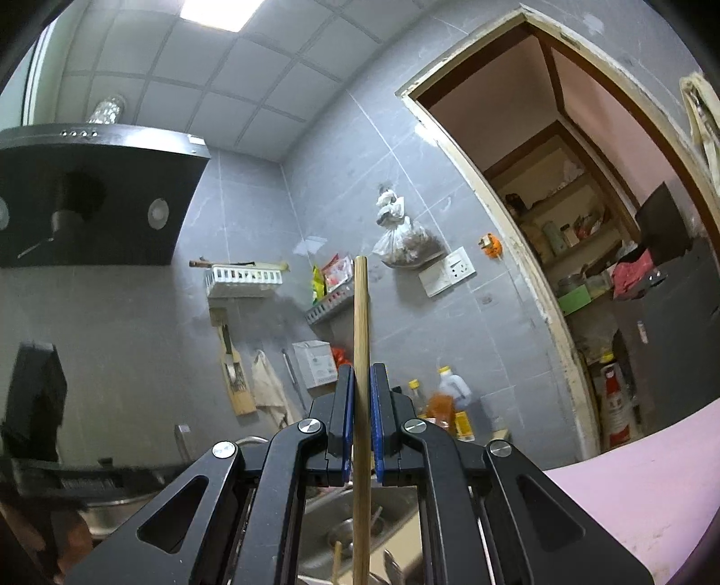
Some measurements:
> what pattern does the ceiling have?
a grid of square panels
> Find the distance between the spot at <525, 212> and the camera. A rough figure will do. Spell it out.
One hundred sixty-seven centimetres.
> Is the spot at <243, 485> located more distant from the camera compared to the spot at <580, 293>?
No.
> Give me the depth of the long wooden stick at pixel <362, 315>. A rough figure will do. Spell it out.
Fifteen centimetres.
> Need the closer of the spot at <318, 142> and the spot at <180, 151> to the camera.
The spot at <180, 151>.
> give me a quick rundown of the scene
This looks like a kitchen with a dark range hood at left, a metal sink at the bottom and small baskets mounted on the wall. A doorway on the right opens onto cluttered shelves. The gripper is in the foreground at the bottom center.
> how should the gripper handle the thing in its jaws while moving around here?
Keep a firm, steady grip and move slowly so its ends don't knock into anything nearby.
